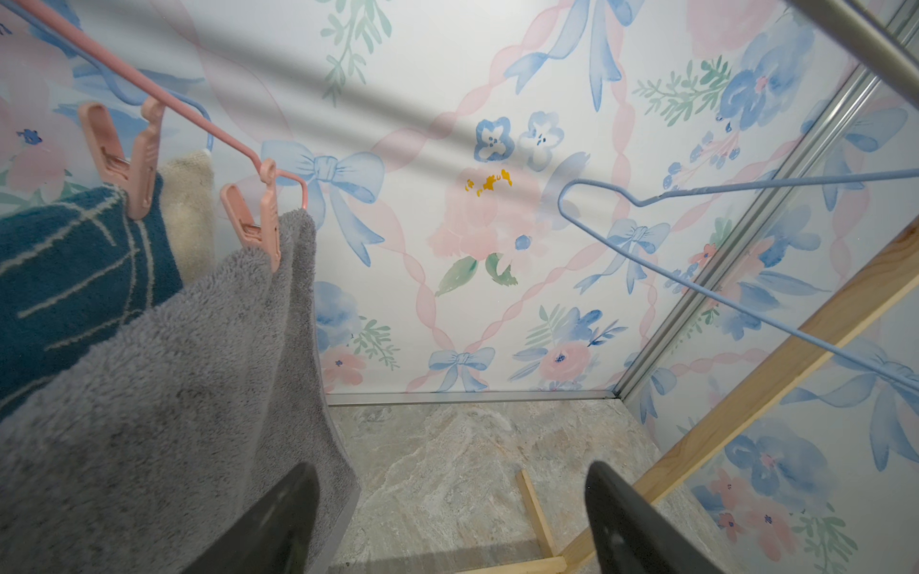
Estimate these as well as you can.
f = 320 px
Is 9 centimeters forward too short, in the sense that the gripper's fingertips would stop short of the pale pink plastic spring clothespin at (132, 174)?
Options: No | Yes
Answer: Yes
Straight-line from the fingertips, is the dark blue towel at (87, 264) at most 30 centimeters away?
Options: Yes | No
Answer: Yes
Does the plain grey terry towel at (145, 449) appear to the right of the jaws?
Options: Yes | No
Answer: No
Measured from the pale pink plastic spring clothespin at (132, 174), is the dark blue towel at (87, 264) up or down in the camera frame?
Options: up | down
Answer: down
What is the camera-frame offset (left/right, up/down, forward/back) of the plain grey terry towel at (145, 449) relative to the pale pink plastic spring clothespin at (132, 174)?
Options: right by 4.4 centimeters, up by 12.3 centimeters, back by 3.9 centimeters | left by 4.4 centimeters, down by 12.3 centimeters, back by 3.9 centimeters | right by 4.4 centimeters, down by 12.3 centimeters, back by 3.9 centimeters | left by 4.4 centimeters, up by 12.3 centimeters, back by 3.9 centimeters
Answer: right by 4.4 centimeters, down by 12.3 centimeters, back by 3.9 centimeters
